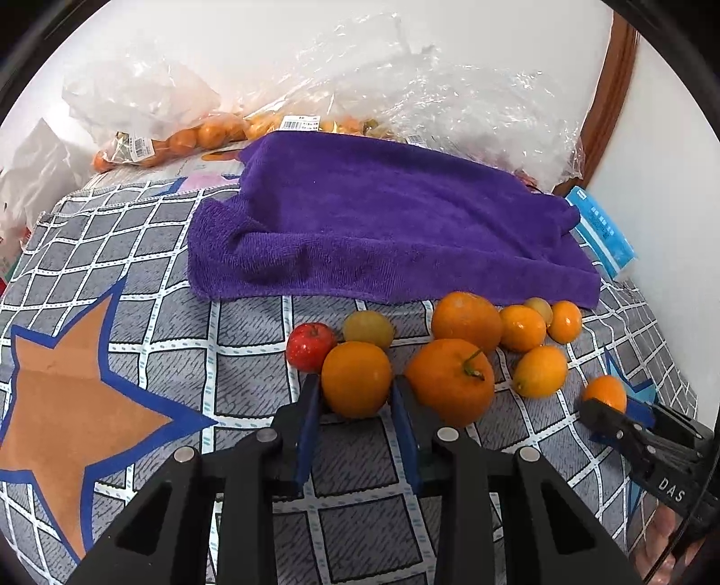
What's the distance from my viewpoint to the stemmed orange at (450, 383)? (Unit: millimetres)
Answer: about 103 millimeters
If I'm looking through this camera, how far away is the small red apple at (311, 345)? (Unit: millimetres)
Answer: about 121 millimeters
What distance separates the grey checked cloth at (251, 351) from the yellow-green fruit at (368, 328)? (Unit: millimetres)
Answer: about 59 millimeters
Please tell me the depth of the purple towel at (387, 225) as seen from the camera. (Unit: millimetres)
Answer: about 216 millimeters
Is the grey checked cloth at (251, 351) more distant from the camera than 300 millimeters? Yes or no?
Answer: no
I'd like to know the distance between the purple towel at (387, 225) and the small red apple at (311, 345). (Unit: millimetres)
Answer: about 135 millimeters
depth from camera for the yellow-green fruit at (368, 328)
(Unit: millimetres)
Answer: about 134 millimeters
